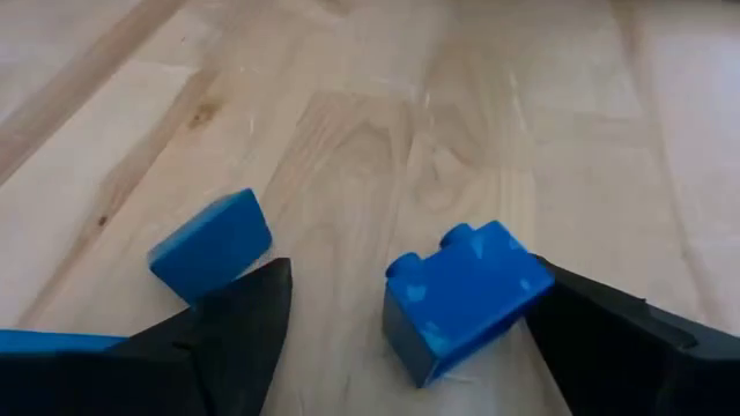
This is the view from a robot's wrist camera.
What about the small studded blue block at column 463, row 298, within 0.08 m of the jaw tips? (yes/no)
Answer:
Yes.
